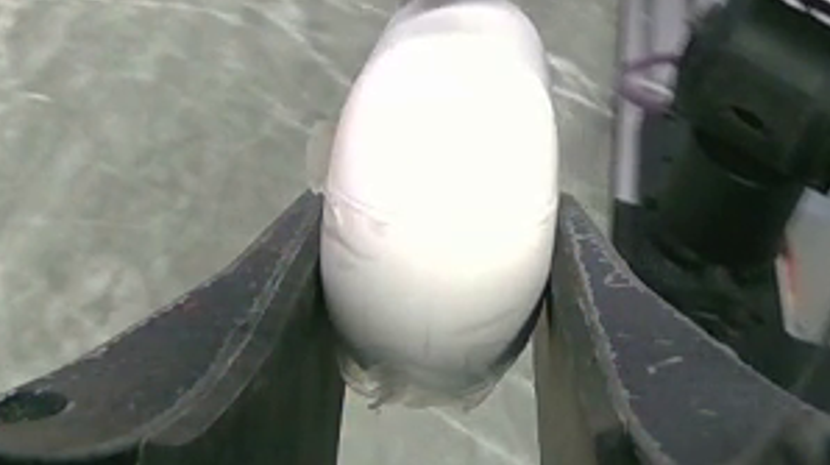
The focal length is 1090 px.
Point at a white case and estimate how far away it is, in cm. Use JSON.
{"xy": [441, 201], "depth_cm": 10.3}
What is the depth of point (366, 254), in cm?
10.3
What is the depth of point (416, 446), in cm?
40.7
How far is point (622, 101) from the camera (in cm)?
62.1
